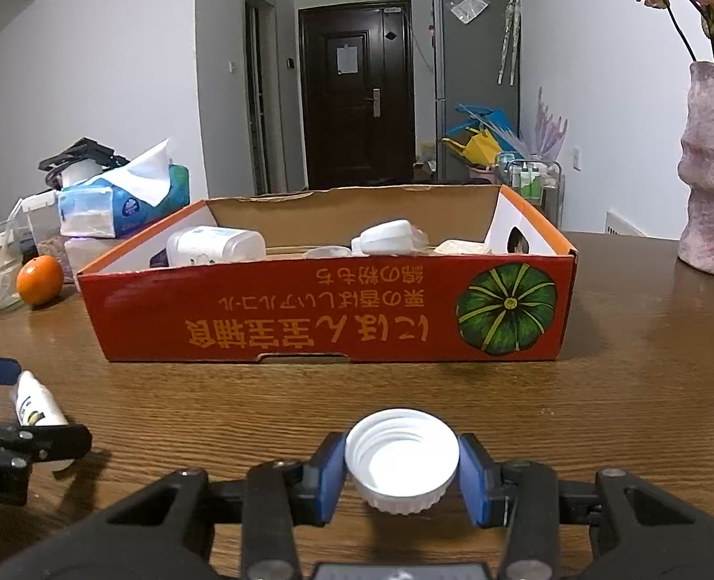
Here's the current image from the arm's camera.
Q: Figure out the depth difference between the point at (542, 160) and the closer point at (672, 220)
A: 1168 millimetres
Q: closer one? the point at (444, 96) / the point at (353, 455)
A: The point at (353, 455)
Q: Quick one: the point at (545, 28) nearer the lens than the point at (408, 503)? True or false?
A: False
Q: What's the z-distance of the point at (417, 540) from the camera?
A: 147 millimetres
